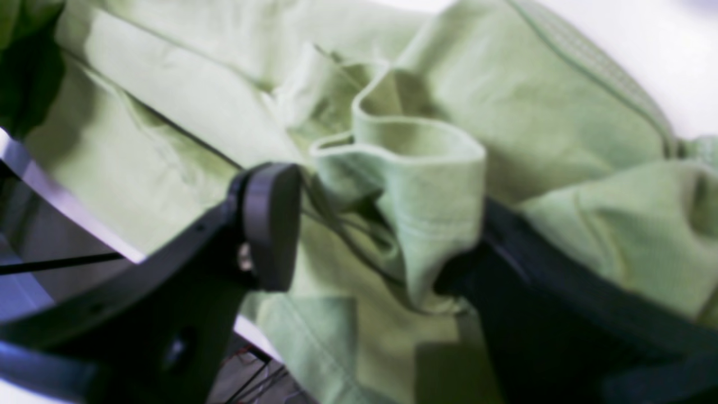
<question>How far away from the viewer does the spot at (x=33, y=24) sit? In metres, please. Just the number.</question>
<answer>0.19</answer>
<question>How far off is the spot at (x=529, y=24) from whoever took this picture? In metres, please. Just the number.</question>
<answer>0.10</answer>
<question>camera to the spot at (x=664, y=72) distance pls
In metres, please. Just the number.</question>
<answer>0.09</answer>
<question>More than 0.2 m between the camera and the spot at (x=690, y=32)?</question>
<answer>Nope</answer>
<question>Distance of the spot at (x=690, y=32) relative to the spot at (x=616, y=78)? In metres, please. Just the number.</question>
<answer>0.02</answer>
